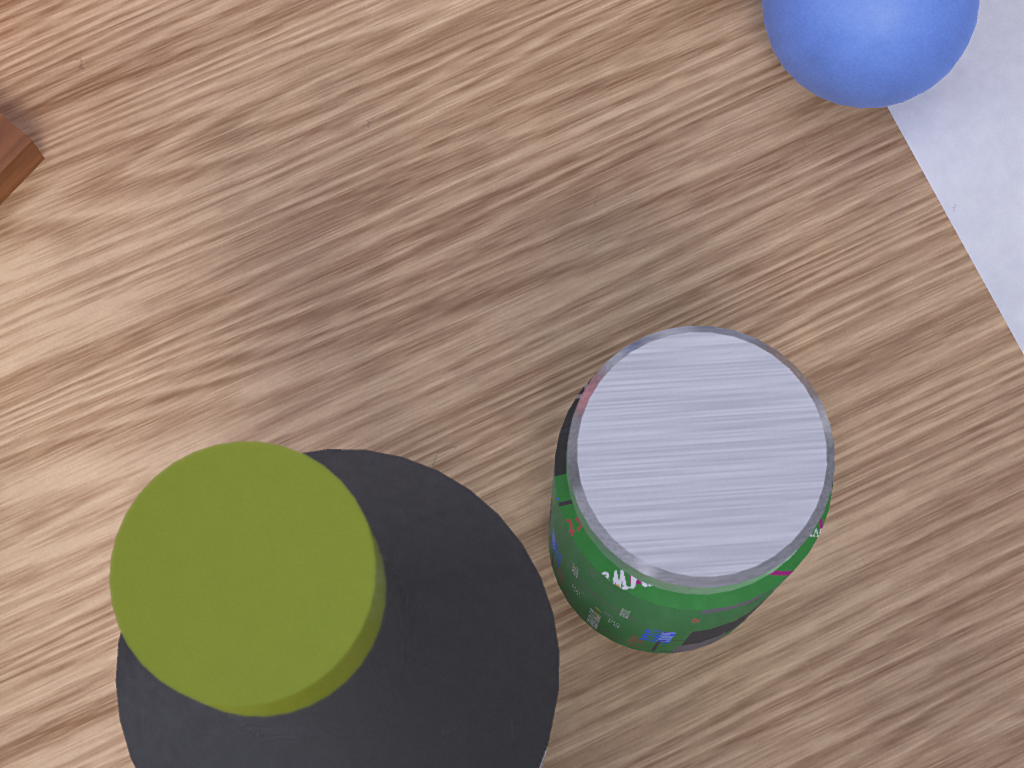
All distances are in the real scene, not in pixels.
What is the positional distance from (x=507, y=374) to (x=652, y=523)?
139 millimetres

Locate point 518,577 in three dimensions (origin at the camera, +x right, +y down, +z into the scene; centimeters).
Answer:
(0.1, 3.2, 32.1)

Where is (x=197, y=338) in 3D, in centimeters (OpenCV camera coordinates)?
(-8.8, -1.3, 53.3)

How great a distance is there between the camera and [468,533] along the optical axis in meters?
0.314

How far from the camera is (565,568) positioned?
0.468m

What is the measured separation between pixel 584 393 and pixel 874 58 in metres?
0.153

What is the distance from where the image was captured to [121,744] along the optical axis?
0.507m

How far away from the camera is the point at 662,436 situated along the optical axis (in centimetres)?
40.2

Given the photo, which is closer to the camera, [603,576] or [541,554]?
[603,576]

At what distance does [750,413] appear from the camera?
0.404 metres

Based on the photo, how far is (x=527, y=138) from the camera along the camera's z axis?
0.547 meters

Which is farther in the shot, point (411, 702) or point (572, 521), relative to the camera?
point (572, 521)

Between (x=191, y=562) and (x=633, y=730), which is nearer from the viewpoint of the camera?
(x=191, y=562)

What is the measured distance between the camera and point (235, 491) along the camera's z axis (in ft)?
0.712

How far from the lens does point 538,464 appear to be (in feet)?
1.720

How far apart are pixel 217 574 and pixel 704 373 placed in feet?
0.676

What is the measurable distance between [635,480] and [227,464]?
0.192 meters
